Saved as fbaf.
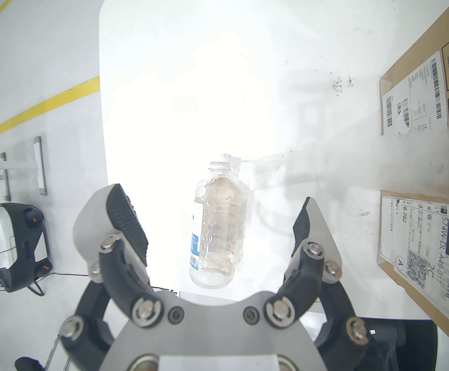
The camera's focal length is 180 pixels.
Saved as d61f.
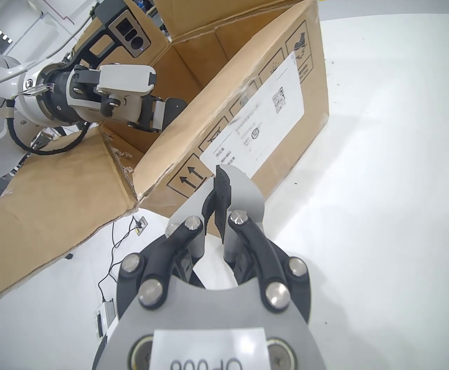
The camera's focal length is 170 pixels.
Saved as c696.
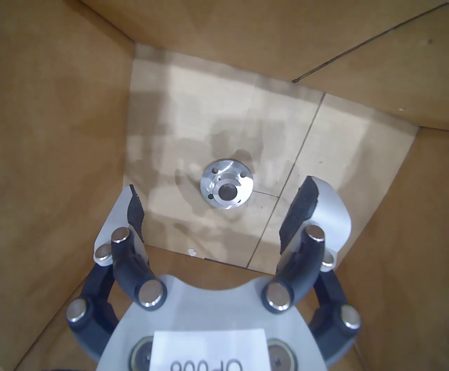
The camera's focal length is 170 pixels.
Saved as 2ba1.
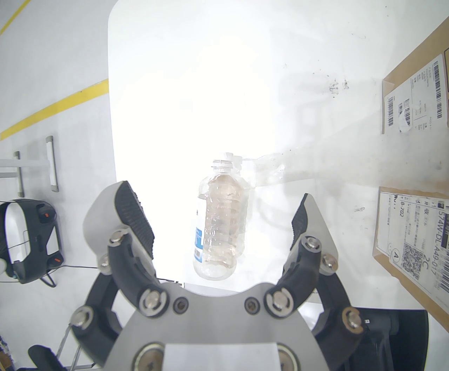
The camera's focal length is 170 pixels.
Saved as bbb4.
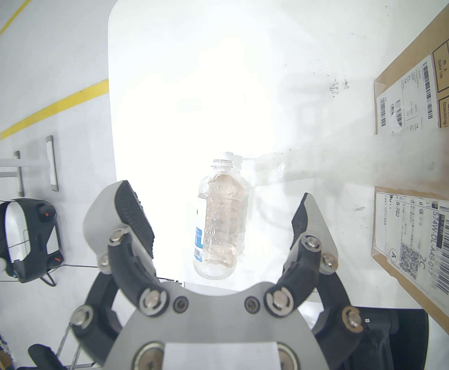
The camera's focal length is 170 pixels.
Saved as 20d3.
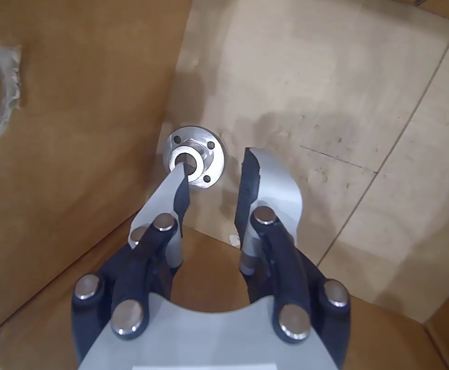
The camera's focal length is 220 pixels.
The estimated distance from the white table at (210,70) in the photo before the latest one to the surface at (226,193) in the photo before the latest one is 20.3cm.
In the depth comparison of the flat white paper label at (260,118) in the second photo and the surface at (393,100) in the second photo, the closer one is the flat white paper label at (260,118) in the second photo.
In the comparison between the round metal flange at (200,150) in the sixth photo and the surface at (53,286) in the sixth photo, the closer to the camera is the surface at (53,286) in the sixth photo.
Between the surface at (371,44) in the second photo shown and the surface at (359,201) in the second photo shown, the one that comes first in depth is the surface at (359,201) in the second photo shown.
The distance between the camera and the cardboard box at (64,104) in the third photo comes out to 9.3cm.
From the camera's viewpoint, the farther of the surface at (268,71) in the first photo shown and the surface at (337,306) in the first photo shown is the surface at (268,71) in the first photo shown.
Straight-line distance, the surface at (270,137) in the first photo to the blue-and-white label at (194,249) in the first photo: 18.6cm.
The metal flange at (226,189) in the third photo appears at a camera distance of 17.9cm.
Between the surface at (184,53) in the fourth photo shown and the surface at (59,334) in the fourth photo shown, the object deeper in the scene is the surface at (59,334) in the fourth photo shown.
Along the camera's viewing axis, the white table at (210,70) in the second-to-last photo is 26.8cm out.
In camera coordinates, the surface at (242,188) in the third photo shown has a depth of 17.9cm.
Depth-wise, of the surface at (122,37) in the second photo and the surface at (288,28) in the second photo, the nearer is the surface at (288,28) in the second photo.
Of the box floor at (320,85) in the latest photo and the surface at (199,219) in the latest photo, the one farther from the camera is the surface at (199,219) in the latest photo.
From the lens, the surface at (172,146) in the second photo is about 14.8cm away.
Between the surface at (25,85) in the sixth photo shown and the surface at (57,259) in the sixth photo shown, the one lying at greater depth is the surface at (57,259) in the sixth photo shown.
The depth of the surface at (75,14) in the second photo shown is 447.3cm.
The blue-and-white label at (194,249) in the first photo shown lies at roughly 22.9cm from the camera.
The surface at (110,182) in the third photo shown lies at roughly 16.4cm from the camera.
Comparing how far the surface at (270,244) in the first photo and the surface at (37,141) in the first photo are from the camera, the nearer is the surface at (270,244) in the first photo.
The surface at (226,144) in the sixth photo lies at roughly 18.6cm from the camera.
